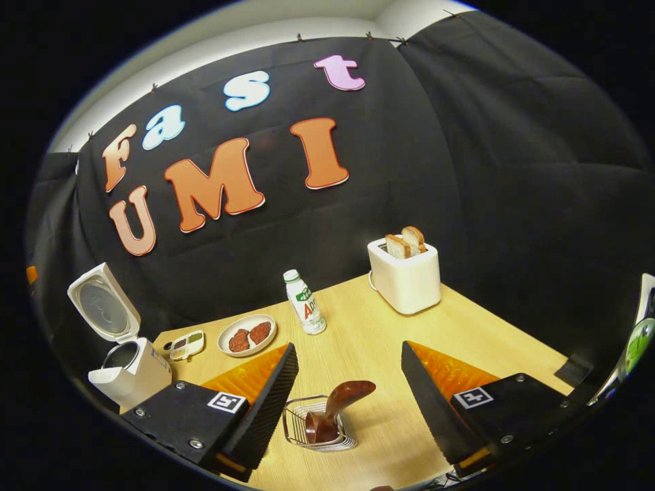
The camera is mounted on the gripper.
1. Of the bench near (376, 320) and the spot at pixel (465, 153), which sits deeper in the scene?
The spot at pixel (465, 153)
